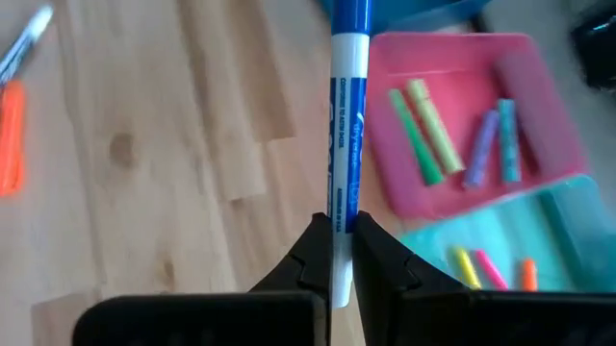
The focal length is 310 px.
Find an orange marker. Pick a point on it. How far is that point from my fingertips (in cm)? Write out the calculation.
Where the fingertips would meet: at (345, 225), depth ≈ 10.9 cm
Orange marker: at (13, 92), depth ≈ 22.1 cm
Forward = object depth - fingertip depth = 22.1 - 10.9 = 11.2 cm
Right of the fingertips ≈ -22.6 cm
Down from the fingertips ≈ -7.5 cm
Distance = √(forward² + right² + down²) = √(11.2² + (-22.6)² + (-7.5)²) = 26.3 cm
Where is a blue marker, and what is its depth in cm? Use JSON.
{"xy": [358, 25], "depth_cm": 8.1}
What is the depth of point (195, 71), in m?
0.282
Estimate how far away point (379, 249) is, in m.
0.077
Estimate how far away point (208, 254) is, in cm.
25.0
